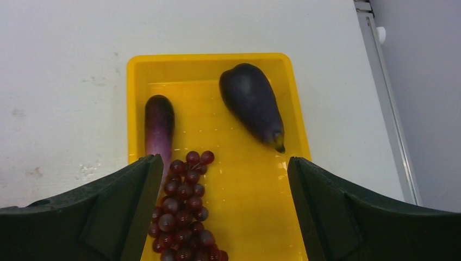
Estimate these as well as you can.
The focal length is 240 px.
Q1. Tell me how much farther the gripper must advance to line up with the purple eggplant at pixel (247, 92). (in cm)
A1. 17.6 cm ahead.

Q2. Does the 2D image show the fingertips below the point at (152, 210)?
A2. No.

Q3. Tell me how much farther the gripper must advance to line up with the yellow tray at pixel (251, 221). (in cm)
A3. 4.1 cm ahead.

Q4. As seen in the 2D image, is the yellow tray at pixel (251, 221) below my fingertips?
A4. Yes.

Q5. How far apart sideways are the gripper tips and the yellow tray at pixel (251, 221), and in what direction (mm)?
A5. Approximately 38 mm to the right.

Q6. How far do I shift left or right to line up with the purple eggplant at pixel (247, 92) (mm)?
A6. 30 mm to the right to line up with the purple eggplant at pixel (247, 92).

